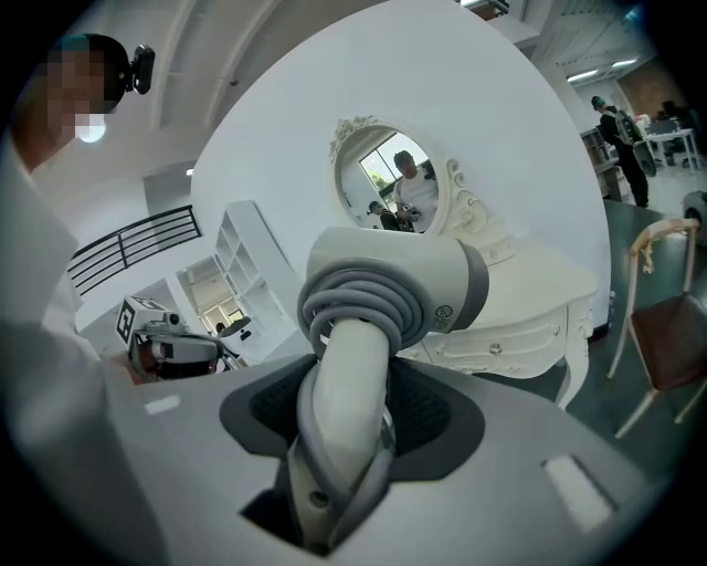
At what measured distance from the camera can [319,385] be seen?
75mm

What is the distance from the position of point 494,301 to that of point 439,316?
16.76 inches

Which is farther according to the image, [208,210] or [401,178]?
[208,210]

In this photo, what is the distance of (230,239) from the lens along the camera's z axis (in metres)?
1.284

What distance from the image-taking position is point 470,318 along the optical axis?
102 mm

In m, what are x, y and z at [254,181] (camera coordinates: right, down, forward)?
(-0.829, -0.830, 1.167)

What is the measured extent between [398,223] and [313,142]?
0.681m

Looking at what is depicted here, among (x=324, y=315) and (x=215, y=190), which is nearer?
(x=324, y=315)

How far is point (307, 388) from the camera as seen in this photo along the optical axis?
7.4cm

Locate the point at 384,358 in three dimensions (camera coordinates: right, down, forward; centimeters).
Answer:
(1.7, 4.3, 8.5)

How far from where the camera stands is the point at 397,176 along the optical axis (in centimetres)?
69.8

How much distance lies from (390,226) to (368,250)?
30.80 inches

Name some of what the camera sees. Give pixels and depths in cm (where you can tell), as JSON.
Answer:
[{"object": "white hair dryer", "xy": [387, 291], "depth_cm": 9.0}, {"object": "white dressing table", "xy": [531, 289]}]

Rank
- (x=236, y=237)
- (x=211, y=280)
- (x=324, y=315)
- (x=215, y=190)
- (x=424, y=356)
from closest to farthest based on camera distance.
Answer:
(x=324, y=315) < (x=424, y=356) < (x=236, y=237) < (x=215, y=190) < (x=211, y=280)

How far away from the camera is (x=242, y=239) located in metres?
1.141

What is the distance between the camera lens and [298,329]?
50.33 inches

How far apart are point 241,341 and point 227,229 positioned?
149.7 centimetres

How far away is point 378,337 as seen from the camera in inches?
3.41
